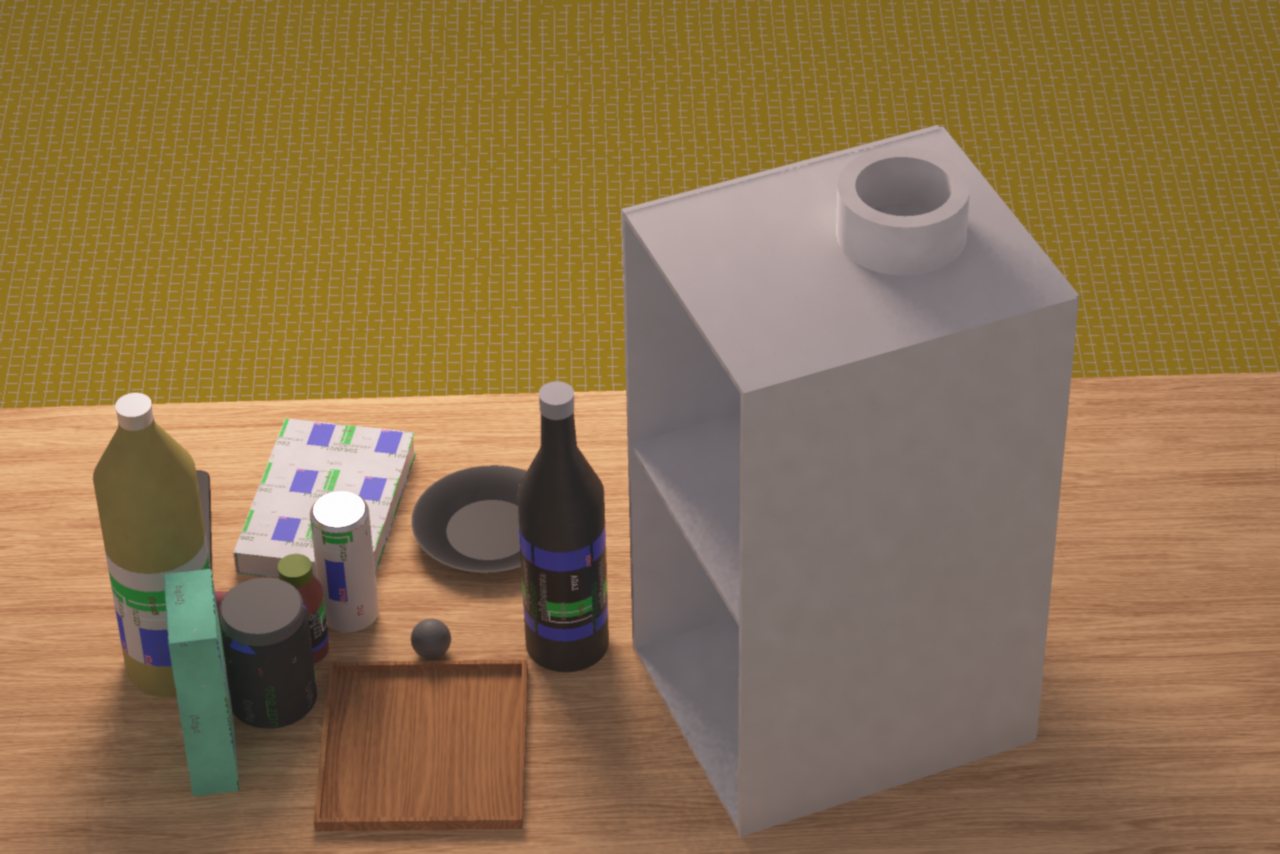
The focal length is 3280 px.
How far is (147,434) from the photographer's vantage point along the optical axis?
2.763 metres

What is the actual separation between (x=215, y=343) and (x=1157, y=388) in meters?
1.635

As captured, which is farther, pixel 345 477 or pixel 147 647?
pixel 345 477

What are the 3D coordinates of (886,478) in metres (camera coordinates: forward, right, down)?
(2.584, 0.194, 0.041)

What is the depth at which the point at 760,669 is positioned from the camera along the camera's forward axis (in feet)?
8.761

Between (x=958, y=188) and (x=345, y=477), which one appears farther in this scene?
(x=345, y=477)

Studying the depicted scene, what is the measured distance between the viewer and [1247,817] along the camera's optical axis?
110.47 inches

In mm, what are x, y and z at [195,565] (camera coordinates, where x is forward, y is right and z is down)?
(2849, -386, 120)

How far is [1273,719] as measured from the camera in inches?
113.79

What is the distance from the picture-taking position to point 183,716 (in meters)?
2.774

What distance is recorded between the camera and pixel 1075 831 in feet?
9.178

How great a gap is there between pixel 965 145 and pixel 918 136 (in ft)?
6.794

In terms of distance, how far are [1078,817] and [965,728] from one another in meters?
0.122

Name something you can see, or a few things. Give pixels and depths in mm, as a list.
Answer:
- can (345, 560): 2922 mm
- plate (471, 519): 3091 mm

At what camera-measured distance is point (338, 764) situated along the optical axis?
2864 millimetres

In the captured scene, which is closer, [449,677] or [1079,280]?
[449,677]

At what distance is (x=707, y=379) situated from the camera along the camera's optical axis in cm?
278.1

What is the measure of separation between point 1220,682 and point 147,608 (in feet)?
3.125
